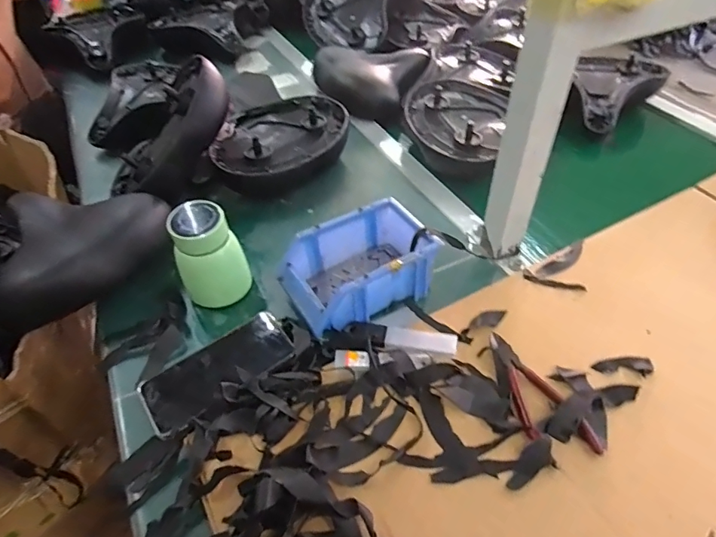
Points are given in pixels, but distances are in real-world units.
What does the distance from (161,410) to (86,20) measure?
1.23 meters

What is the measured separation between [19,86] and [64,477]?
2.943 feet

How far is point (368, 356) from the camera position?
0.50 meters

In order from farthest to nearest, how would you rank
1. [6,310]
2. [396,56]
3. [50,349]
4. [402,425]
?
[396,56] > [50,349] > [6,310] > [402,425]

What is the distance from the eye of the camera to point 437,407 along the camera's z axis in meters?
0.47

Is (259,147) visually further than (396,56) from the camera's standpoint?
No

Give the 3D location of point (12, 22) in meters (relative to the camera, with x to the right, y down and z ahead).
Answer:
(-0.753, -0.533, 1.064)

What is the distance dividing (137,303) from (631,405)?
610 millimetres

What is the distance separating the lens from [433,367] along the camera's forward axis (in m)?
0.49

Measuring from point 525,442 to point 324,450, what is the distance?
19.6 cm

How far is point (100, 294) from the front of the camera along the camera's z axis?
23.51 inches

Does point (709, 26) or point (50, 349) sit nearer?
point (50, 349)

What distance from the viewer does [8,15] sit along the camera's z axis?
3.456 feet

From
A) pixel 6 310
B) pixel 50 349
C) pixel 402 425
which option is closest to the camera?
pixel 402 425

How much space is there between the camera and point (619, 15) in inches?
17.28

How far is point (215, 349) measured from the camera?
52.7 cm

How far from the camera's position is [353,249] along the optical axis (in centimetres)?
63.9

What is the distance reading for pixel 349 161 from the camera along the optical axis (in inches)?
33.80

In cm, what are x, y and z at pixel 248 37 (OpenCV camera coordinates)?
(-29.2, -61.5, 129.1)

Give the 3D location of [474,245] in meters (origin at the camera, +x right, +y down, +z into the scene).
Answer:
(0.168, -0.032, 0.667)

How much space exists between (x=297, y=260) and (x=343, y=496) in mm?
291

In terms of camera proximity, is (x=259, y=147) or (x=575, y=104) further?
(x=575, y=104)

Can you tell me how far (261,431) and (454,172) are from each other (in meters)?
0.51
